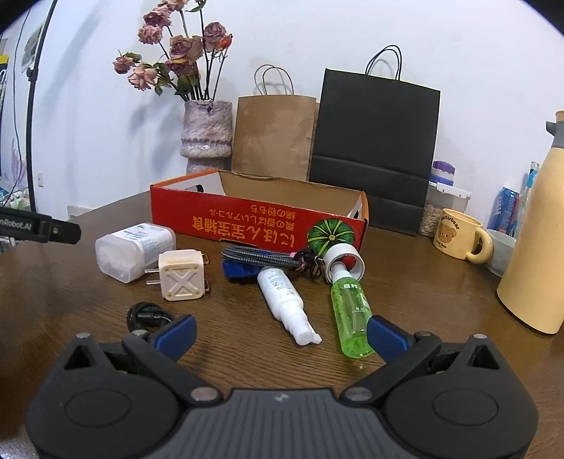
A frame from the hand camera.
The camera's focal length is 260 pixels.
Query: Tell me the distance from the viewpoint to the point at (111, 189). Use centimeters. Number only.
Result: 85.5
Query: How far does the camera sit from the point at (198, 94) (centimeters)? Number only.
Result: 52.0
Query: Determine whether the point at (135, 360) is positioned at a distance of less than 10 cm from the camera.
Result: Yes
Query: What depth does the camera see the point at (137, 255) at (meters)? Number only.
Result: 0.241
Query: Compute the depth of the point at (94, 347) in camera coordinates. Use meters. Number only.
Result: 0.066
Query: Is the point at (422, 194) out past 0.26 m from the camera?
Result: Yes
